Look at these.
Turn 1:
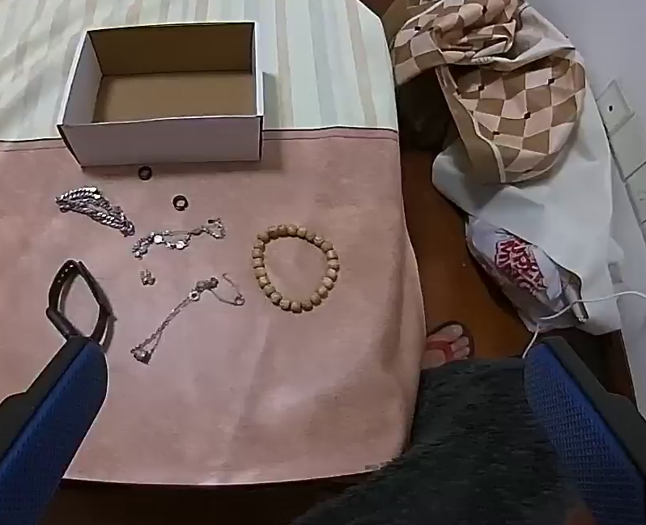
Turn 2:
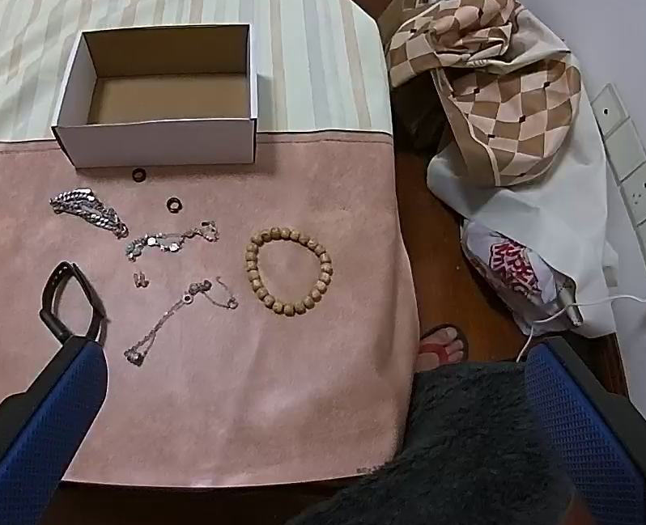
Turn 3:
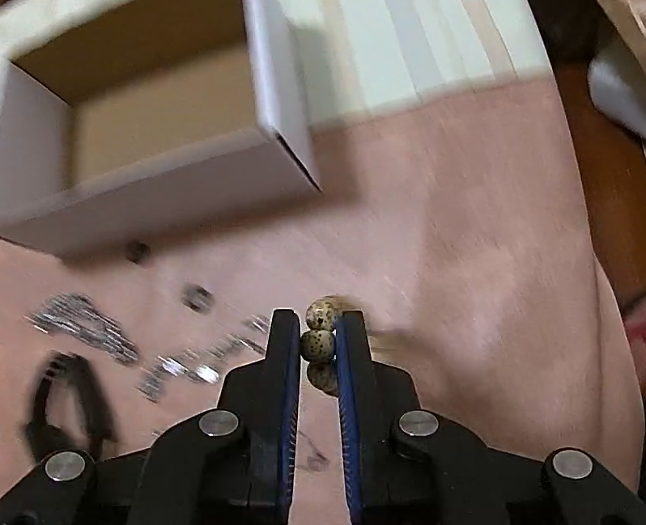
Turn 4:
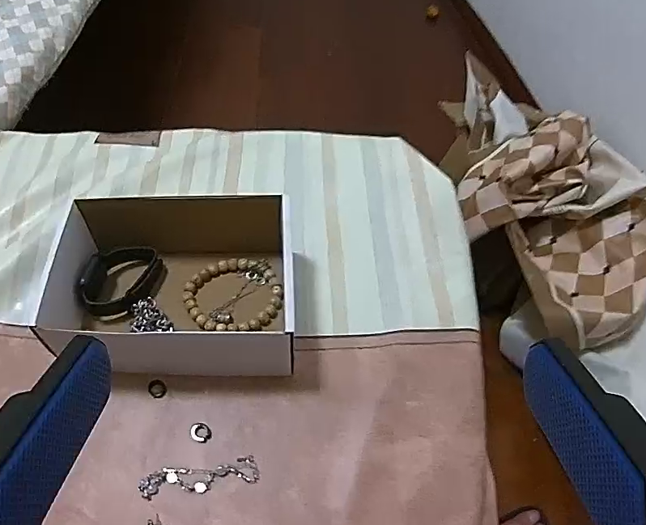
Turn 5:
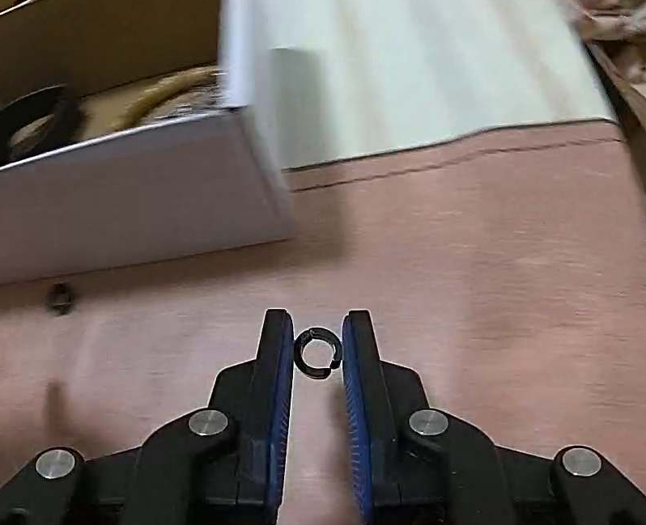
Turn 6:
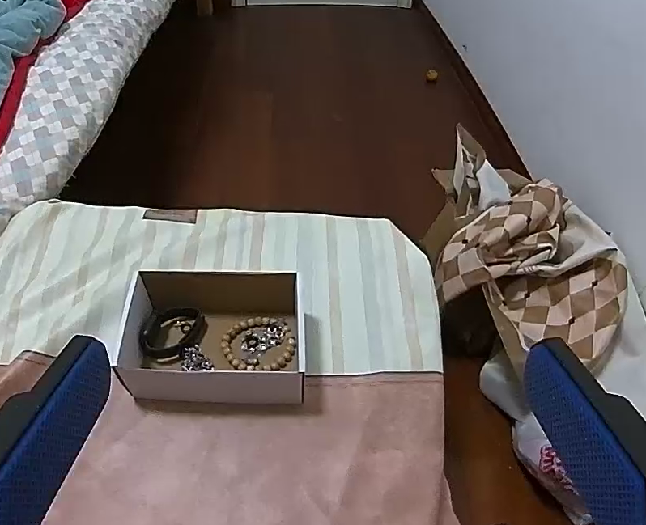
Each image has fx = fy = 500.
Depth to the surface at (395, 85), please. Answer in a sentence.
Its depth is about 1.779 meters.
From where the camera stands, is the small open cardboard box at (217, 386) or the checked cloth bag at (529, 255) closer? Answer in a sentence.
The closer one is the small open cardboard box.
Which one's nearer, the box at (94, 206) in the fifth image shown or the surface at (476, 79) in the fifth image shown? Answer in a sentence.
It's the box at (94, 206) in the fifth image shown.
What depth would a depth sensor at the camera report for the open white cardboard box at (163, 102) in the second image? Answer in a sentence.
It's 0.469 meters away.
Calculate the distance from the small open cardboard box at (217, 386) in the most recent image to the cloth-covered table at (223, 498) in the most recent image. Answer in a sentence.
It comes to 0.110 meters.
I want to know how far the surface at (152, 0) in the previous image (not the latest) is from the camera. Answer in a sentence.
It's 0.203 meters away.
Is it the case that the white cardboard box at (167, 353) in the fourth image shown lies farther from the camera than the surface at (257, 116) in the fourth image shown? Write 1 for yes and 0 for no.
0
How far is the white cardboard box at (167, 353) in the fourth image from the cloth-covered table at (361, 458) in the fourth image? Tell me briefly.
About 0.150 meters, straight-line.
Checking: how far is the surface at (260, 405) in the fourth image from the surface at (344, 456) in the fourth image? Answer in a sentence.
They're about 0.070 meters apart.
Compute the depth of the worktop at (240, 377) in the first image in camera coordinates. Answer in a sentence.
I'd say 0.389 meters.
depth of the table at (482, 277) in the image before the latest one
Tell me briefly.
Approximately 0.167 meters.
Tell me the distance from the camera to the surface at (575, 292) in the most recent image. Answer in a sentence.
I'd estimate 0.842 meters.
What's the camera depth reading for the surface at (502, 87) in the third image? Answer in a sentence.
The depth is 0.243 meters.
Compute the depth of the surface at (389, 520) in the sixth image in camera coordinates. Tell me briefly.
0.418 meters or so.
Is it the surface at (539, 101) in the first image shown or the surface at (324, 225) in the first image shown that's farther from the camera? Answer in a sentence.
The more distant is the surface at (539, 101) in the first image shown.
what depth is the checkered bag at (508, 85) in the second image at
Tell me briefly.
Around 0.831 meters.
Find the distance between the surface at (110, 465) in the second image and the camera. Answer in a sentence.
The camera is 0.348 meters from the surface at (110, 465) in the second image.
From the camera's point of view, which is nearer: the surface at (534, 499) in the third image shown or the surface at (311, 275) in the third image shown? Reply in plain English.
The surface at (534, 499) in the third image shown, by the look of it.
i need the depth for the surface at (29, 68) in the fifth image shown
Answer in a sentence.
The camera is 0.222 meters from the surface at (29, 68) in the fifth image shown.
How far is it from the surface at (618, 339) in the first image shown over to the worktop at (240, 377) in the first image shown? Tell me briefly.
Close to 0.766 meters.
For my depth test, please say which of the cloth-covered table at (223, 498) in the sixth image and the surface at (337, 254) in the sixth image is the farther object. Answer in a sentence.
My answer is the surface at (337, 254) in the sixth image.
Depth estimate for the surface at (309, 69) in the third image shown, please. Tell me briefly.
Around 0.274 meters.
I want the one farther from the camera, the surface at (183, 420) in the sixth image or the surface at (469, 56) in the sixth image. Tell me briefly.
The surface at (469, 56) in the sixth image, I'd say.
